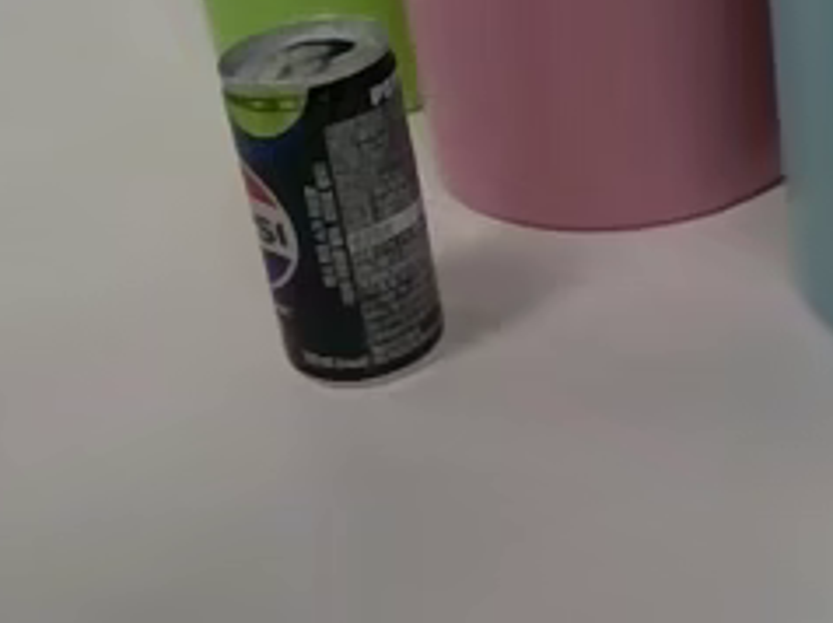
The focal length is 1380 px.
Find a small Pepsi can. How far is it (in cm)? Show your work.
Location: (323, 148)
Edge pixels: (297, 25), (381, 376)
Span in the image = sqrt((381 - 297)**2 + (376 - 25)**2) = 361 px
True span ~ 11.0 cm
Depth = focal length * true span / span in the image = 1380 * 11.0 / 361 = 42.0 cm
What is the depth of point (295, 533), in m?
0.37
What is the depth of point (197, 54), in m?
0.74
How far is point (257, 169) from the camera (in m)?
0.40
